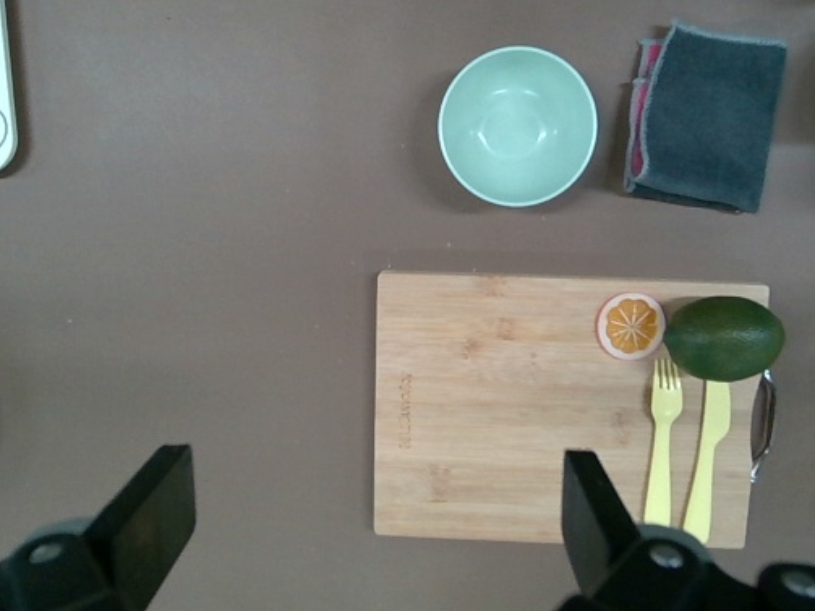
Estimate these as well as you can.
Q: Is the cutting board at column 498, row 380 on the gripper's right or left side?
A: right
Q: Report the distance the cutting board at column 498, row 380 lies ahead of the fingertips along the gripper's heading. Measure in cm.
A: 36.3
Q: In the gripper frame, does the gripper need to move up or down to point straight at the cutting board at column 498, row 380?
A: down
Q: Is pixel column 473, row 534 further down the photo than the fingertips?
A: yes
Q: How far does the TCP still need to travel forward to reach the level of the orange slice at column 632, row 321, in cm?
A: 35.3
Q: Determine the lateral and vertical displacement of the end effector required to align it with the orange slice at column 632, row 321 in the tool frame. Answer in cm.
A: right by 18.7; down by 5.3
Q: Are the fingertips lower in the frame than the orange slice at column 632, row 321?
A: yes
